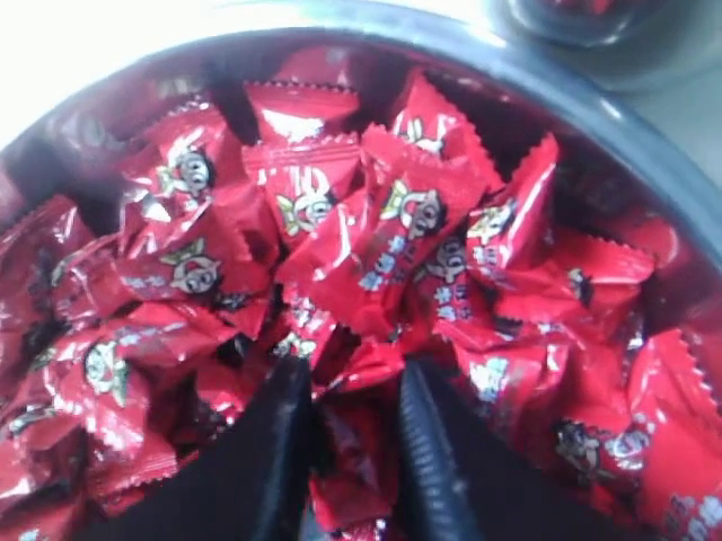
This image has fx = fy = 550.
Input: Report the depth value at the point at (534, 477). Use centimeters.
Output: 7.3 cm
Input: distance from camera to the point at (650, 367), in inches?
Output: 4.4 in
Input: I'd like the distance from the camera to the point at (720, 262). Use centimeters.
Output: 9.5 cm
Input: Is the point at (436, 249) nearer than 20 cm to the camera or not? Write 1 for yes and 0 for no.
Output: 1
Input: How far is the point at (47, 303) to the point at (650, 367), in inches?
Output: 5.7 in
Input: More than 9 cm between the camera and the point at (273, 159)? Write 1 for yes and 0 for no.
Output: 1
